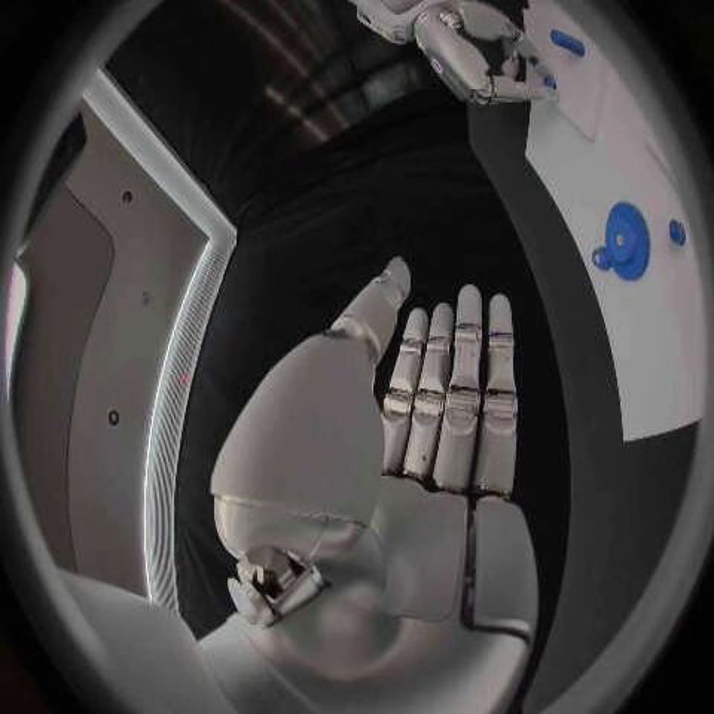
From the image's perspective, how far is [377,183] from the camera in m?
0.956

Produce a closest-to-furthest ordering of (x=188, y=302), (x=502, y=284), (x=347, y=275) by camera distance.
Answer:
(x=502, y=284)
(x=347, y=275)
(x=188, y=302)

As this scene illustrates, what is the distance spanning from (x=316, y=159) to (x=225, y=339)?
1161mm

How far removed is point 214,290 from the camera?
1391 mm

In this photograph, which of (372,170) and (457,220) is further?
(372,170)

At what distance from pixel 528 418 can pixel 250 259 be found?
1.667 meters

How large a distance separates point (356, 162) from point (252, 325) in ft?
3.421

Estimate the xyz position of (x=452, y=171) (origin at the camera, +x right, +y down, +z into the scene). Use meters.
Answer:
(0.465, -0.744, 0.782)

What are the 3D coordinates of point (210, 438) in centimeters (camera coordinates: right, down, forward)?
(-88.7, 38.0, 97.9)

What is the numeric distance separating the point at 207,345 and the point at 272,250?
74.4cm

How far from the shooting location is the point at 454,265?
2.189 ft

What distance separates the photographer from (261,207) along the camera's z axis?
1.443 metres

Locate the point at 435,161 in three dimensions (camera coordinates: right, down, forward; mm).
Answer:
(404, -845, 844)

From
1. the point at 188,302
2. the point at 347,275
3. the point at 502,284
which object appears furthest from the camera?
the point at 188,302

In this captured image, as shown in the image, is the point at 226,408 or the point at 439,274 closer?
the point at 439,274

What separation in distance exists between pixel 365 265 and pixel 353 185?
54.4 centimetres

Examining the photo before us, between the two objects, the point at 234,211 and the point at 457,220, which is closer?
the point at 457,220

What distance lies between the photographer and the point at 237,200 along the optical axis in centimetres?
138.1

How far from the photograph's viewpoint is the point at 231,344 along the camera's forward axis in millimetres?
1098

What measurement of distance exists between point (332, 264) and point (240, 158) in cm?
118.4

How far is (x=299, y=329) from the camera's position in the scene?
2.888 ft

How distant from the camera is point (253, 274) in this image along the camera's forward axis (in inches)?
47.37

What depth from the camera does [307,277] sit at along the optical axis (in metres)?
0.956
